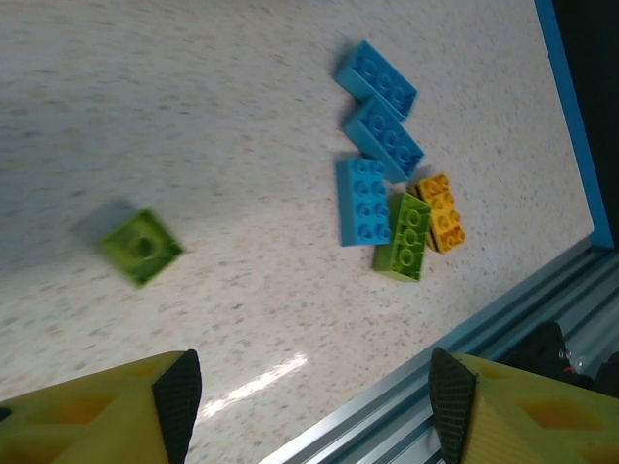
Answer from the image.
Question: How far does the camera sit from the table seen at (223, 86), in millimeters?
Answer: Its depth is about 252 mm.

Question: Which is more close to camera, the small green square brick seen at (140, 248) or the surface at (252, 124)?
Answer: The closer one is the small green square brick seen at (140, 248).

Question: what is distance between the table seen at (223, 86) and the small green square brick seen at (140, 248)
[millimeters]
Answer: Straight line: 122 mm.

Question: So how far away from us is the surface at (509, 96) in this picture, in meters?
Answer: 0.422 m, roughly.

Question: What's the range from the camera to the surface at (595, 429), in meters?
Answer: Maybe 0.058 m.

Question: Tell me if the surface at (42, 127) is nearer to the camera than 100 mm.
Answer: no

